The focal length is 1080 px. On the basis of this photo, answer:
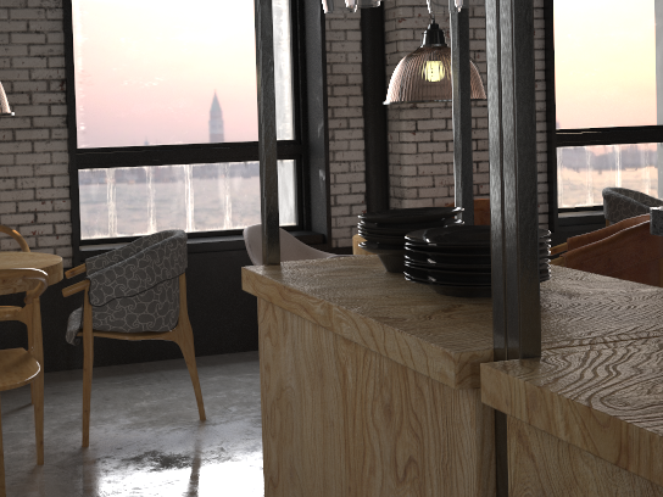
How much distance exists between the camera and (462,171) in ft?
9.93

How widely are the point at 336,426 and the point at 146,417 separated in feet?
10.0

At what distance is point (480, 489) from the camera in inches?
71.2

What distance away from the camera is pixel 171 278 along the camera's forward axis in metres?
4.89

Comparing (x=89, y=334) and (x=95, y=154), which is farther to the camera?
(x=95, y=154)

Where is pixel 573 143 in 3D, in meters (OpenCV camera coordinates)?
(1.70, -0.75, 7.72)

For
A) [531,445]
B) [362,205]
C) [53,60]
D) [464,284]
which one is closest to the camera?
[531,445]

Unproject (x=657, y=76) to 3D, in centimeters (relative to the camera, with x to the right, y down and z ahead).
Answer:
(238, -127, 799)

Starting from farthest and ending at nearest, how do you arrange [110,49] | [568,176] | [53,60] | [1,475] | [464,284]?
1. [568,176]
2. [110,49]
3. [53,60]
4. [1,475]
5. [464,284]

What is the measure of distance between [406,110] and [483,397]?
4.99 meters

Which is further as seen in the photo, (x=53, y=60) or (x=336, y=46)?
(x=336, y=46)

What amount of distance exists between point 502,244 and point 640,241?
350 centimetres

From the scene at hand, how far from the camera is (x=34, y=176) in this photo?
6.09m

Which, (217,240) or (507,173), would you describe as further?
(217,240)

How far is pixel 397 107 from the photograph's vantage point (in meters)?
6.63

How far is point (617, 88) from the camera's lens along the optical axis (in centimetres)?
786

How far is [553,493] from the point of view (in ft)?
5.24

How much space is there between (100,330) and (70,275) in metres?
0.50

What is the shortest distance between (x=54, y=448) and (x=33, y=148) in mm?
2014

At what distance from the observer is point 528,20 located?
1.66 metres

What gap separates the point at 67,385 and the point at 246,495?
2065 millimetres

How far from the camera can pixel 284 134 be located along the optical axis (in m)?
6.95

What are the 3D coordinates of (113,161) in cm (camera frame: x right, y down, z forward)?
(-132, -53, 647)
